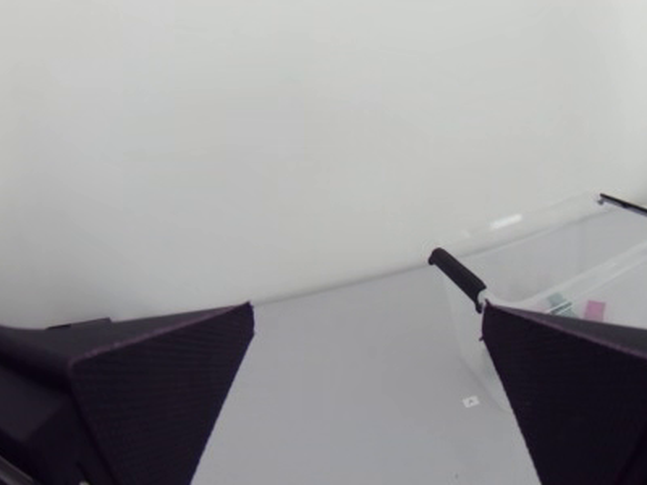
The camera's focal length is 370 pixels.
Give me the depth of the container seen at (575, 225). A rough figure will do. 0.45 metres
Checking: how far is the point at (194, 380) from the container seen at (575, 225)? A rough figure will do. 0.55 metres
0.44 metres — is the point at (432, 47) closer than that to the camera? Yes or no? no
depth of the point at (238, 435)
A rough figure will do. 0.44 metres
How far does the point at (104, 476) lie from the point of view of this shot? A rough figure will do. 0.05 metres
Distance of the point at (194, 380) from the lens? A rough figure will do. 0.08 metres
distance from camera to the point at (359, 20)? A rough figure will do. 0.57 metres
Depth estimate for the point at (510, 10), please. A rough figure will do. 0.55 metres
